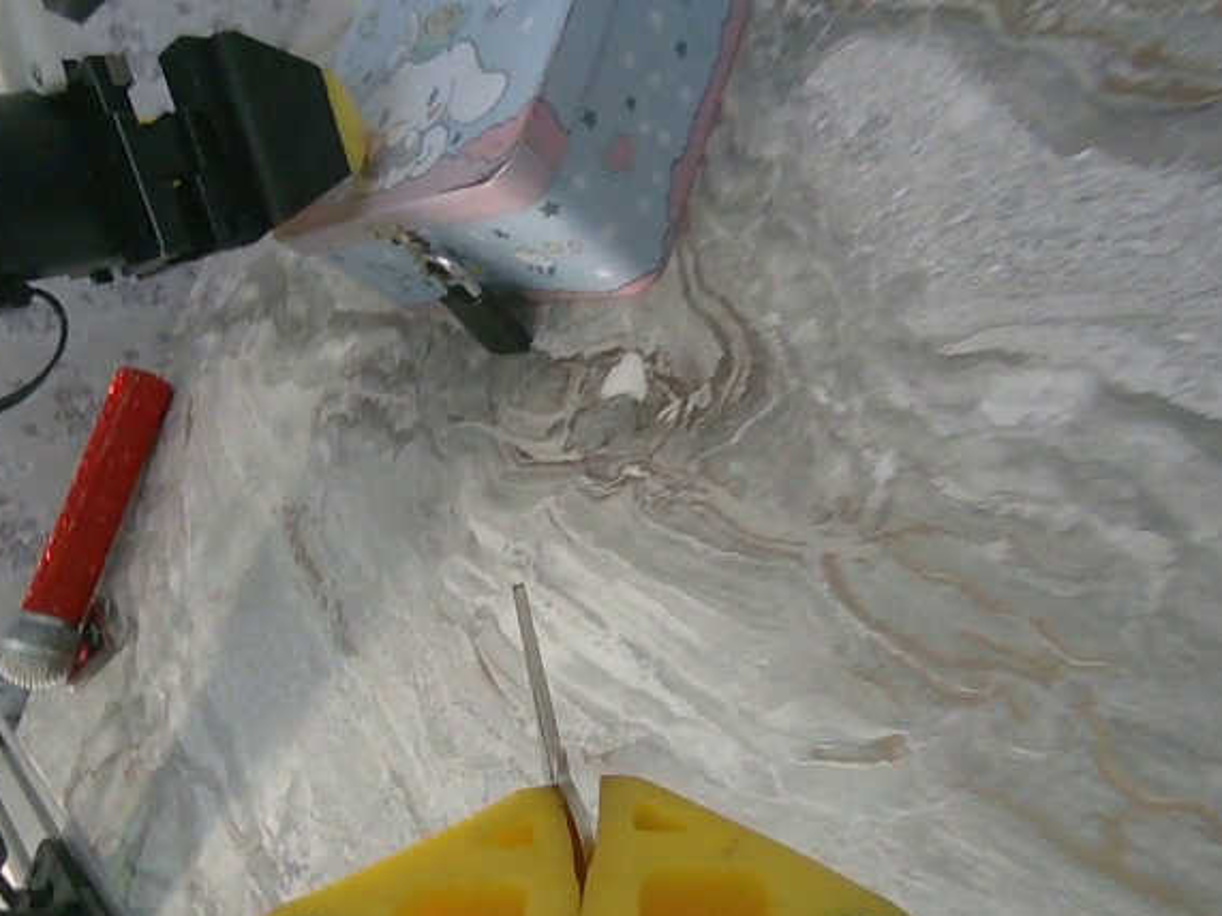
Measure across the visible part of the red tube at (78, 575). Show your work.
Real span ≈ 23.4 cm
Opposite edges: (30, 688), (163, 377)
Apparent span = √((163 − 30)² + (688 − 377)²) = 338 px
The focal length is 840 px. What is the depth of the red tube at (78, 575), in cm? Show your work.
Distance = focal length × real span / apparent span = 840 × 23.4 / 338 = 58.2 cm
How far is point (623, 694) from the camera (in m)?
0.249
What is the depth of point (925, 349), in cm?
21.7
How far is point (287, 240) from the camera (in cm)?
34.6
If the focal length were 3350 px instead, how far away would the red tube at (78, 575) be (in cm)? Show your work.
Distance = focal length × real span / apparent span = 3350 × 23.4 / 338 = 231.9 cm
